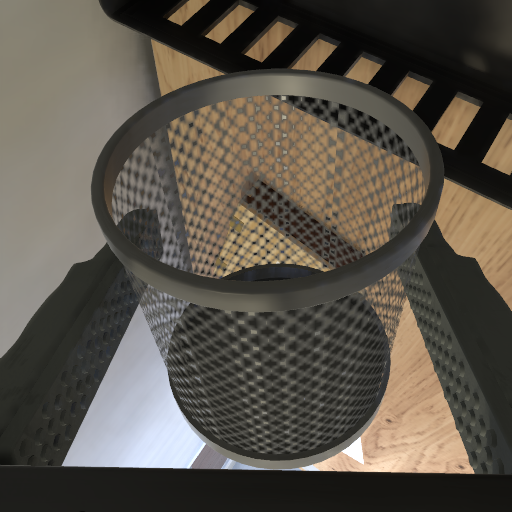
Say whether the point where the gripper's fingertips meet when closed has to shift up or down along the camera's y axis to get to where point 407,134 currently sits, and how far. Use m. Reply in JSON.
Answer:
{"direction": "up", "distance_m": 0.021}

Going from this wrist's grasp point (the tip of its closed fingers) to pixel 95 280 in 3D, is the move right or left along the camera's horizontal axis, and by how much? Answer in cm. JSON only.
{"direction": "left", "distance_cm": 4.7}

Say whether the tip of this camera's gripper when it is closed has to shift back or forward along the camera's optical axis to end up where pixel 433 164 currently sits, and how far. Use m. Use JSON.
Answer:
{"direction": "back", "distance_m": 0.059}

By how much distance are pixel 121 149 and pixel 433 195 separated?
77mm

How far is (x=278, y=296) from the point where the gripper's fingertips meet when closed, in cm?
8.0

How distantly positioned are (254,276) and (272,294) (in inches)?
4.77

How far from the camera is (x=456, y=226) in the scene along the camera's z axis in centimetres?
30.7

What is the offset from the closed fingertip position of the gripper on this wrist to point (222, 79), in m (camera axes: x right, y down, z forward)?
(-0.016, -0.041, -0.027)

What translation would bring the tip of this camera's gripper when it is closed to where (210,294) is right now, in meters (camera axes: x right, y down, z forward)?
(-0.014, 0.017, -0.076)

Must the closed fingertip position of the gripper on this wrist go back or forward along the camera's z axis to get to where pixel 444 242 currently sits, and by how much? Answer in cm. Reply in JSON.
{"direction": "back", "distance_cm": 3.3}

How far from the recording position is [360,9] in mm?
234

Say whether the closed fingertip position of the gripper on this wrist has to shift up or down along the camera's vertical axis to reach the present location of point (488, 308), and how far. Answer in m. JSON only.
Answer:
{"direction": "down", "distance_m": 0.021}

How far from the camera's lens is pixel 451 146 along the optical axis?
26.6 centimetres

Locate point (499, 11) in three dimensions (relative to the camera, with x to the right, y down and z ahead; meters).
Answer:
(0.099, -0.100, 0.200)

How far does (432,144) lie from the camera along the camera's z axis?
0.374 feet

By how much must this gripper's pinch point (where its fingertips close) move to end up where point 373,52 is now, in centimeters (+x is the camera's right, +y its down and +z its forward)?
(5.0, -8.7, 6.5)

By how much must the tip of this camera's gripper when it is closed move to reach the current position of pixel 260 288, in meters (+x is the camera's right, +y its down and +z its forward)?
(-0.005, 0.015, -0.078)

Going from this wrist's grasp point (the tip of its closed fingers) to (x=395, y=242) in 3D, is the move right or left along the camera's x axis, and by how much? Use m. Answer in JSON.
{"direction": "right", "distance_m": 0.021}

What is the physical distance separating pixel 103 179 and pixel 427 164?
75 millimetres

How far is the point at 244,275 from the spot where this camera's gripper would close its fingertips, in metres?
0.045
